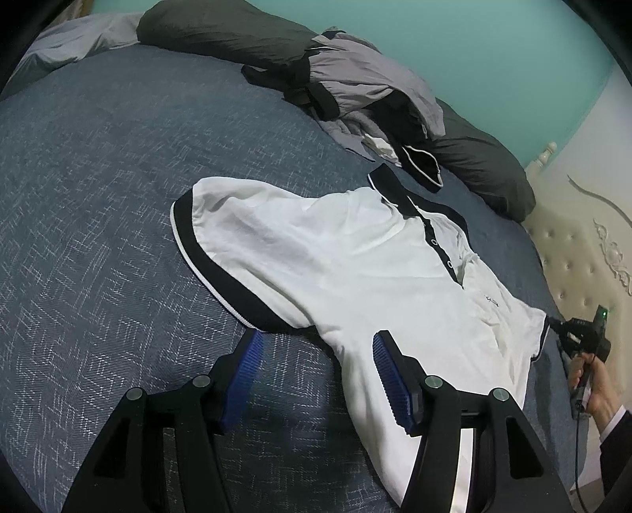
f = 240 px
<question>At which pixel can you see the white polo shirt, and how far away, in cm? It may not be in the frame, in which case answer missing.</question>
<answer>(336, 252), 21 cm</answer>
